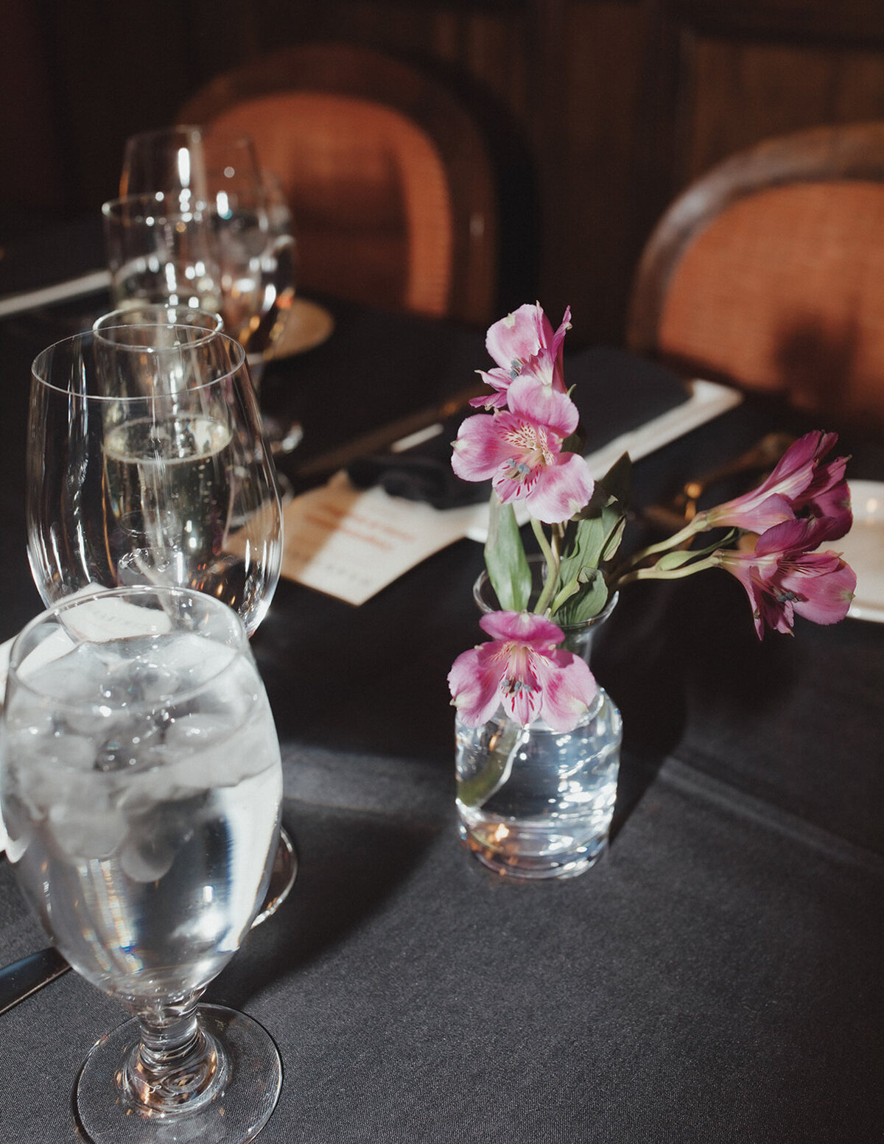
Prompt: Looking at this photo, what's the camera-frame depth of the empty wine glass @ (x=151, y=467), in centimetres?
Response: about 65.1 centimetres

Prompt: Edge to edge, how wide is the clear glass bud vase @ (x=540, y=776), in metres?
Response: about 0.060 metres

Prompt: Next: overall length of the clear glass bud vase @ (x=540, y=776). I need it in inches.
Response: about 4.7 inches

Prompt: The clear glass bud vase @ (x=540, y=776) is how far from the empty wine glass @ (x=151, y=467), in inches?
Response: about 7.3 inches

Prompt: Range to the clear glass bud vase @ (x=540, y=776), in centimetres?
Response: about 65.7 centimetres

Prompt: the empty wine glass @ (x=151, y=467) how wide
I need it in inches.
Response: about 3.8 inches

